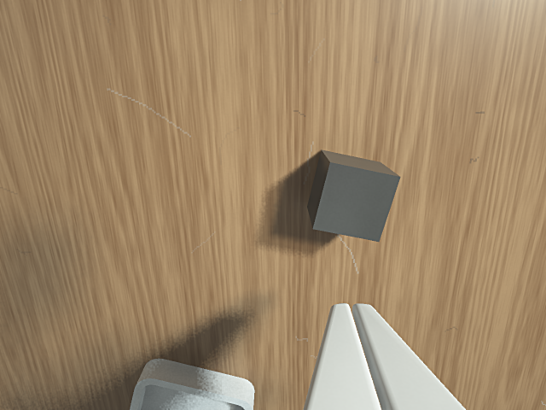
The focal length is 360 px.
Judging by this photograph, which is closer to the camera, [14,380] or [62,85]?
[62,85]

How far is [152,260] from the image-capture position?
6.22 inches

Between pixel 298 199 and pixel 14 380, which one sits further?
pixel 14 380

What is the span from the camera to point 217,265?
159 millimetres

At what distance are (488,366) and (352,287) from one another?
0.083 meters

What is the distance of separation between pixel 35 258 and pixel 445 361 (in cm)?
19.8

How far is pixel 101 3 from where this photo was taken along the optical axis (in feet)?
0.413

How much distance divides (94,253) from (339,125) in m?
0.118

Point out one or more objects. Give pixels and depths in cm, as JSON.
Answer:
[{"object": "block", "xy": [351, 196], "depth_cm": 12.2}]

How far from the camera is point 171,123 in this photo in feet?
0.456

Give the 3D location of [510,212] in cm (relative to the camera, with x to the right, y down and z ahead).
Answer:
(10.0, 0.3, 15.0)

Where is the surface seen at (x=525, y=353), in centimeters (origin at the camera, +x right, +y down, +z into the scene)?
(12.2, 7.2, 17.2)

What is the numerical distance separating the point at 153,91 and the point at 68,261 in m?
0.085

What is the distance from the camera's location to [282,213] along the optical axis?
150 millimetres

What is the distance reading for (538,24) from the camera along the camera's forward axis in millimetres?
127

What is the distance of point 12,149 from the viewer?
0.468ft

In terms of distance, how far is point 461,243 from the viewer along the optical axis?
0.154 m

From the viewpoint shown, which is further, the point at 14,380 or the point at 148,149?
the point at 14,380
